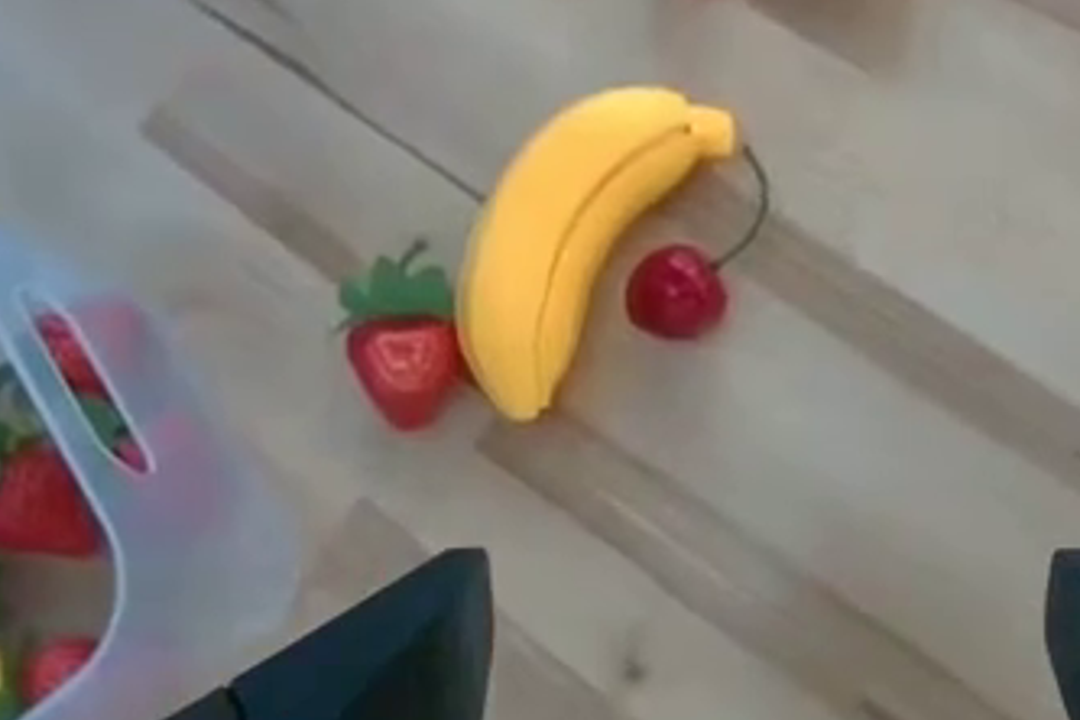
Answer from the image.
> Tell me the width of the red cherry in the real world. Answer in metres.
Looks like 0.025m.
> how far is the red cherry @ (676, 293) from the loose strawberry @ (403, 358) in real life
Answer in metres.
roughly 0.073m
